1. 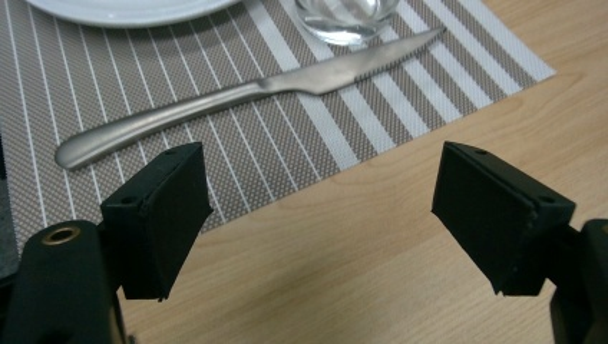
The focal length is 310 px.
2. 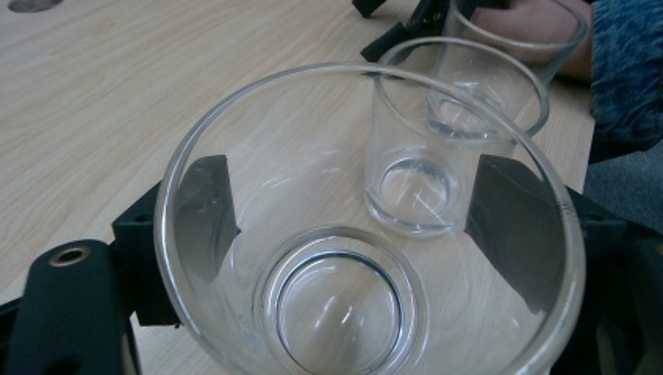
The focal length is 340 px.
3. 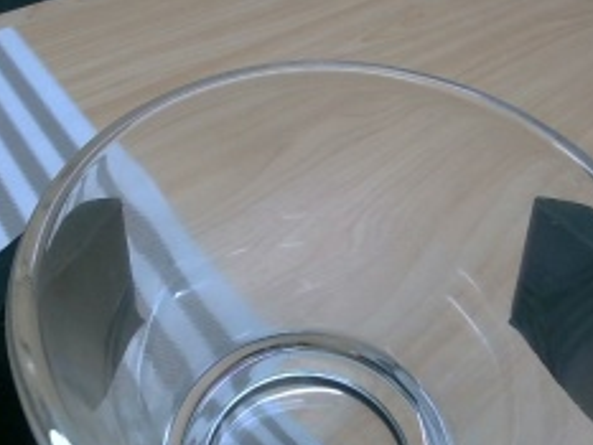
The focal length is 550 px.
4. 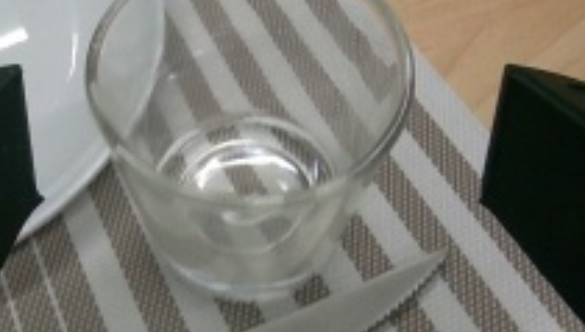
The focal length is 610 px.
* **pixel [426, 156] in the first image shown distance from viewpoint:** 16.7 cm
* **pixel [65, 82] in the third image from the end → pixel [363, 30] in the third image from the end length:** 26.4 cm
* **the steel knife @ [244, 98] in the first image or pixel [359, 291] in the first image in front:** pixel [359, 291] in the first image
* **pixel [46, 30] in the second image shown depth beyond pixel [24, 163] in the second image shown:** 9.6 cm
